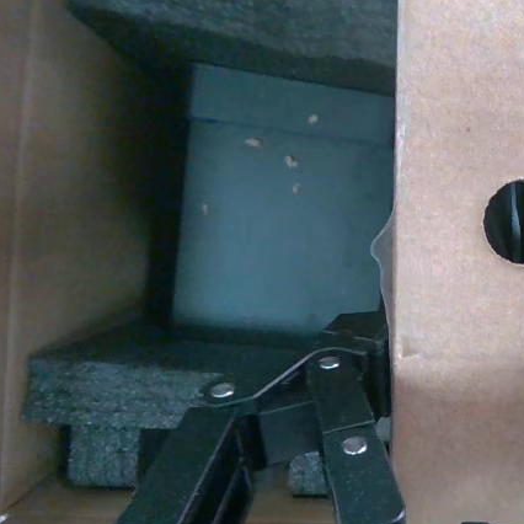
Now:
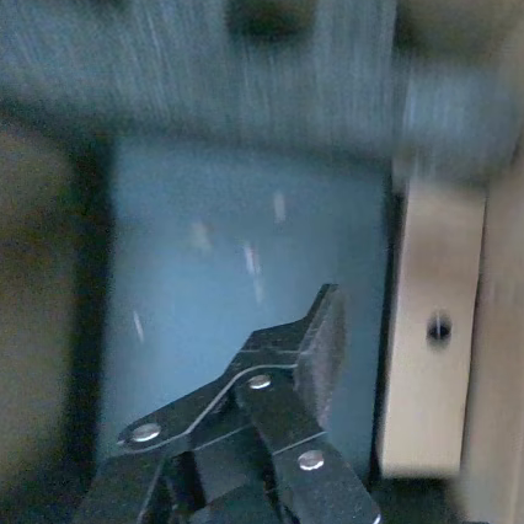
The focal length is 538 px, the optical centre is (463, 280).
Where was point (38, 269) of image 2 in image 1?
[135, 160]
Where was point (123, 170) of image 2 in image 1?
[198, 87]
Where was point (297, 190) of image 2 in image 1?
[329, 110]
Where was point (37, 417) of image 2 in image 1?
[131, 273]
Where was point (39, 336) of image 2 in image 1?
[134, 211]
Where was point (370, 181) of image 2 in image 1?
[387, 106]
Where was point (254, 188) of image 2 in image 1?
[295, 107]
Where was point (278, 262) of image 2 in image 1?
[312, 167]
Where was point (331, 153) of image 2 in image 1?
[356, 80]
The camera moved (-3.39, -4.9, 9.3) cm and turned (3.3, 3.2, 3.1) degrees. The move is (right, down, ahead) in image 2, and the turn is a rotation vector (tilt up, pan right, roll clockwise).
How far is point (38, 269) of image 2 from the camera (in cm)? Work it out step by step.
In image 1: (135, 160)
Lens distortion: too large to triangulate
Estimated depth ≈ 30.6 cm
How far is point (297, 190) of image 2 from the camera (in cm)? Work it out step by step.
In image 1: (329, 110)
Lens distortion: small
Without the rotation = (329, 110) rotated by (-3.3, -3.2, -3.1) degrees = (291, 149)
Disparity in y = 149 − 190 = -41 px
Pixels from centre = 149 − 280 = -131 px
Depth = (focal length × move down − pixels from centre × move ahead) / disparity = (538 × (-4.9) − (-131) × 9.3) / (-41) = (-2636.2 − (-1218.3)) / (-41) = -1417.9 / (-41) = 34.6 cm
